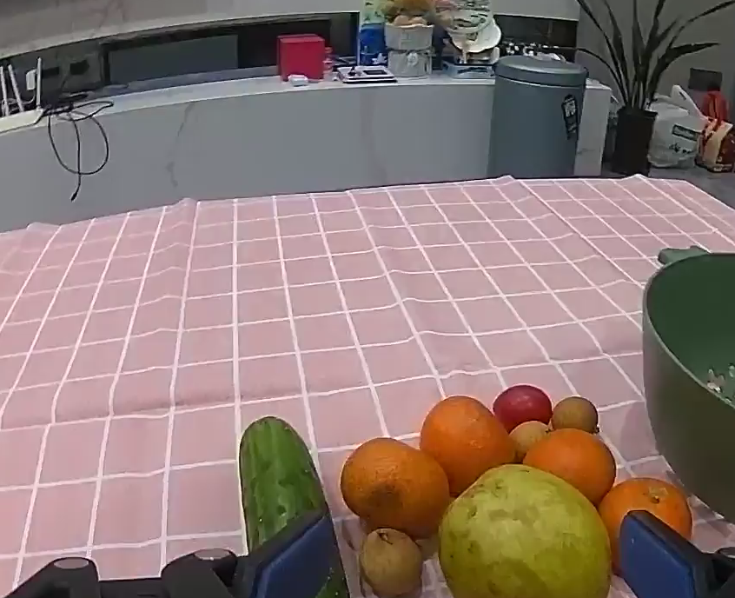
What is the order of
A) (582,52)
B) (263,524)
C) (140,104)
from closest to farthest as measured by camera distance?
(263,524) → (140,104) → (582,52)

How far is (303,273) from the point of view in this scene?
19.94 inches

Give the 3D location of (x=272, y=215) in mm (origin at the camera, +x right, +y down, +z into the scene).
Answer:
(-92, -81, 616)

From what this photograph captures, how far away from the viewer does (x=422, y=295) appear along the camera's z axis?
47.0 centimetres

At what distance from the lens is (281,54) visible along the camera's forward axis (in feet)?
6.016

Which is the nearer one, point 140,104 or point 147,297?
point 147,297

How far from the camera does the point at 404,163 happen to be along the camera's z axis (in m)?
1.857

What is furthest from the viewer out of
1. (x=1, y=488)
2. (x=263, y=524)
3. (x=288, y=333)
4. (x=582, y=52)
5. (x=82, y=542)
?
(x=582, y=52)

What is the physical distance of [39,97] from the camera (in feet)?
5.527

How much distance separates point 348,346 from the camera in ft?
1.350

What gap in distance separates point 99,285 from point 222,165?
130.6 centimetres

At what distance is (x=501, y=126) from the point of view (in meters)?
1.720

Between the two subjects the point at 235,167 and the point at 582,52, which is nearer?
the point at 235,167

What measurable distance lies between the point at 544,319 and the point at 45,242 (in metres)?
0.481

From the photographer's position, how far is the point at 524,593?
20.5 centimetres

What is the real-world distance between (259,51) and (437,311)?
169.2 centimetres

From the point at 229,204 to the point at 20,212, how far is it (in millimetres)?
1325

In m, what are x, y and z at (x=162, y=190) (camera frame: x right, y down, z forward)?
(-0.578, -0.307, 1.731)

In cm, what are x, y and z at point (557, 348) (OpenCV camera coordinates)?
(12.2, 3.1, 40.3)

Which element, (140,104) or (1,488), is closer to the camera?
(1,488)

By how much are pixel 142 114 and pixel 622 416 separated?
159.5 centimetres

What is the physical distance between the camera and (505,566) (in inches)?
8.21

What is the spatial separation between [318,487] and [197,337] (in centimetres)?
19.0
